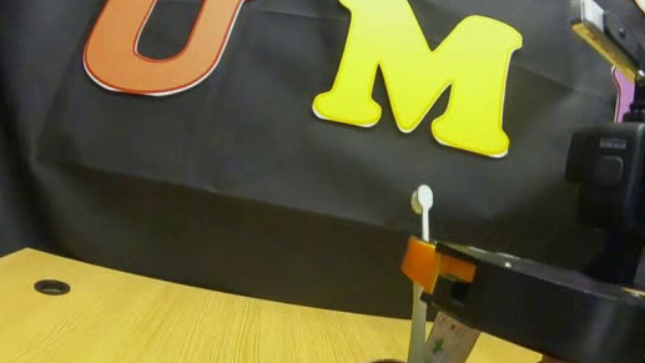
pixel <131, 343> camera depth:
35.4 centimeters.
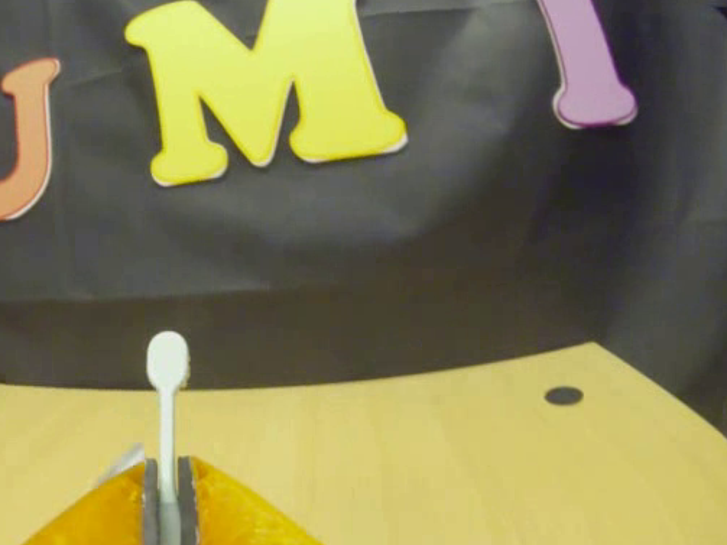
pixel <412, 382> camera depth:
67.6 centimeters.
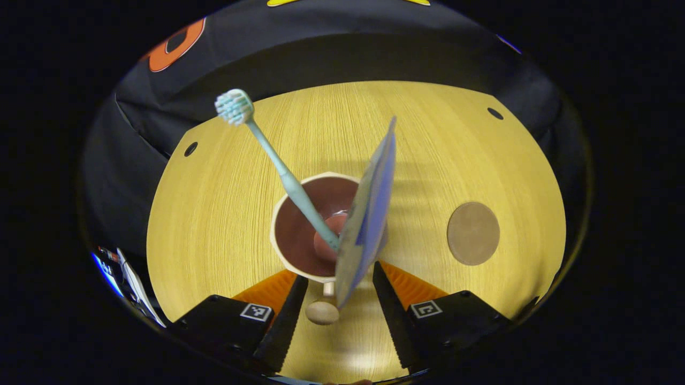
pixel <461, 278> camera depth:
14.7 centimeters.
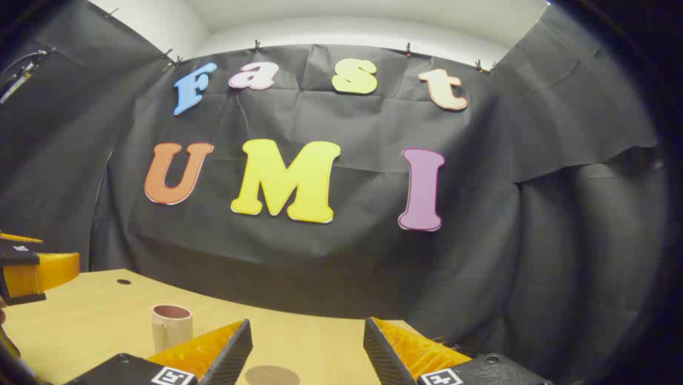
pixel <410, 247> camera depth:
72.3 centimeters.
